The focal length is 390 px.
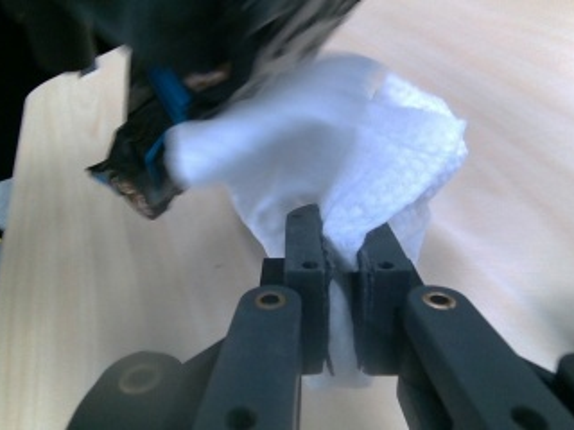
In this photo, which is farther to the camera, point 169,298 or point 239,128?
point 169,298

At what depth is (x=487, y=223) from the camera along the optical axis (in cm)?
16.9

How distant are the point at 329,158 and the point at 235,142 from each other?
0.94 inches

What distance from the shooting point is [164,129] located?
4.26 inches

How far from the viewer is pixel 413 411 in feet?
0.222

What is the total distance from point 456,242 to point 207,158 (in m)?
0.120

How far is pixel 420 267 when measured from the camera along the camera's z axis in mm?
165

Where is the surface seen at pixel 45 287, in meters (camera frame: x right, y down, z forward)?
(-0.136, 0.041, 0.224)

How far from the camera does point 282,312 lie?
0.066 meters

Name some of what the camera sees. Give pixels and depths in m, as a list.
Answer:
- crumpled white wet wipe [341,169]: 0.097 m

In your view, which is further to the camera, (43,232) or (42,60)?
(43,232)

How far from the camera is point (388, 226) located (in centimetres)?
9.1

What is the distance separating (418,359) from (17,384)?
20.0 cm

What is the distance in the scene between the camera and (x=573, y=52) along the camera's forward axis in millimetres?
224

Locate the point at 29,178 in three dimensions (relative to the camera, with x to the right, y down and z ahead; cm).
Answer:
(-20.1, -2.9, 31.0)

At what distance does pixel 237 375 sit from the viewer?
53 mm

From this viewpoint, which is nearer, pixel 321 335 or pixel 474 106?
pixel 321 335

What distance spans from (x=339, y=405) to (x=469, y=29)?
263 millimetres
